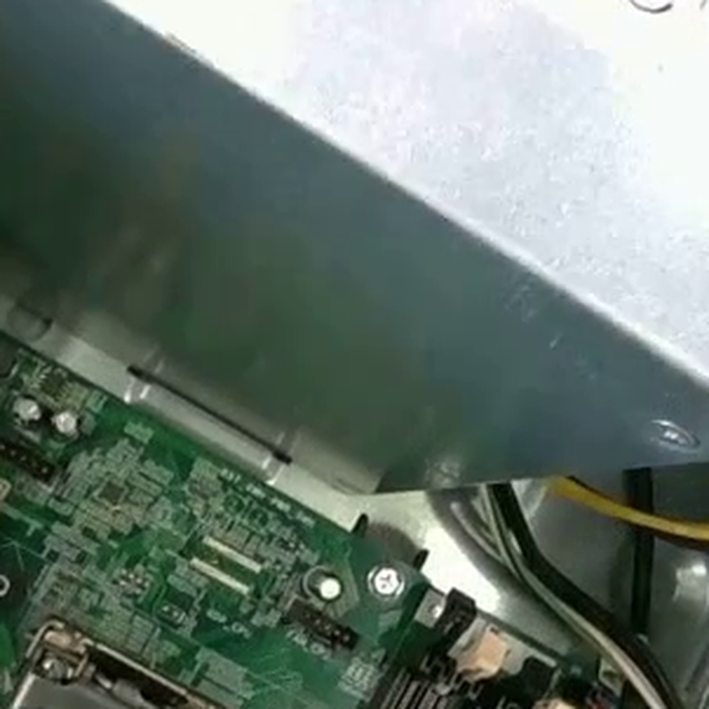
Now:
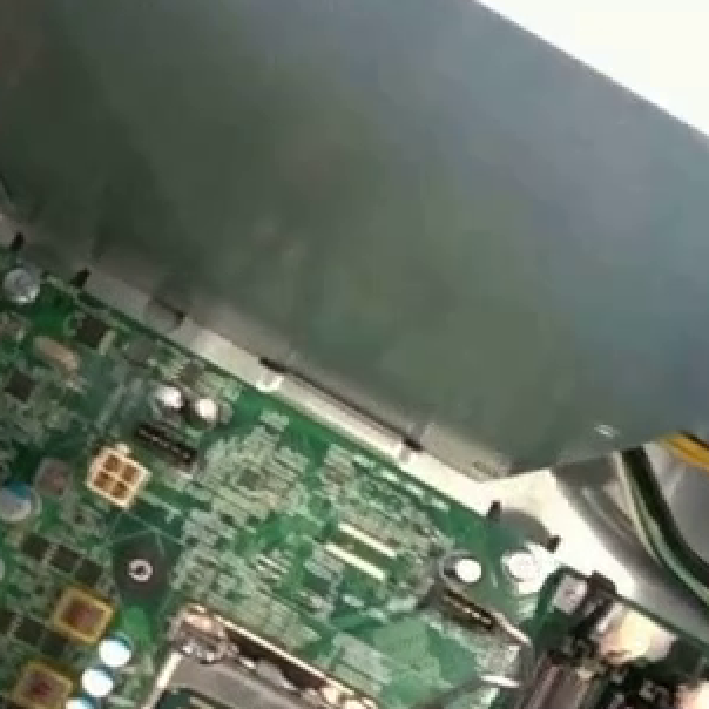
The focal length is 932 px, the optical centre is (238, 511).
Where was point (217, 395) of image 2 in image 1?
[79, 406]
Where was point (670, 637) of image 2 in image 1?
[525, 653]
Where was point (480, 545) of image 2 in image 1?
[344, 561]
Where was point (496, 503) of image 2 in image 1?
[363, 517]
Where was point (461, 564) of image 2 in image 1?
[322, 581]
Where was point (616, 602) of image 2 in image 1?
[476, 617]
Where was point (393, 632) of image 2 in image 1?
[256, 647]
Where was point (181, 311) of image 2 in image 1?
[48, 316]
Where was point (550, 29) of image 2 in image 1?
[311, 117]
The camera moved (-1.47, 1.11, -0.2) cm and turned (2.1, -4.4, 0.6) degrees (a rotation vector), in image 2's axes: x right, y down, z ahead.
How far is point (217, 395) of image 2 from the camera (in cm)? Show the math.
In image 1: (79, 406)
Lens distortion: small
Corrected for the turn = (79, 406) rotated by (-2.1, 4.4, -0.6) degrees = (151, 443)
Shift in x = 151 − 217 = -66 px
Pixels from centre = 151 − 238 = -87 px
Depth = (focal length × move right − pixels from centre × move ahead) ÷ shift = (932 × (-1.47) − (-87) × (-0.2)) ÷ (-66) = (-1370.04 − 17.4) ÷ (-66) = -1387.44 ÷ (-66) = 21.0 cm
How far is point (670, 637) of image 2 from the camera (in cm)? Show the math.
In image 1: (525, 653)
Lens distortion: small
Corrected for the turn = (525, 653) rotated by (-2.1, 4.4, -0.6) degrees = (609, 689)
Shift in x = 609 − 670 = -61 px
Pixels from centre = 609 − 238 = 371 px
Depth = (focal length × move right − pixels from centre × move ahead) ÷ shift = (932 × (-1.47) − 371 × (-0.2)) ÷ (-61) = (-1370.04 − (-74.2)) ÷ (-61) = -1295.84 ÷ (-61) = 21.2 cm
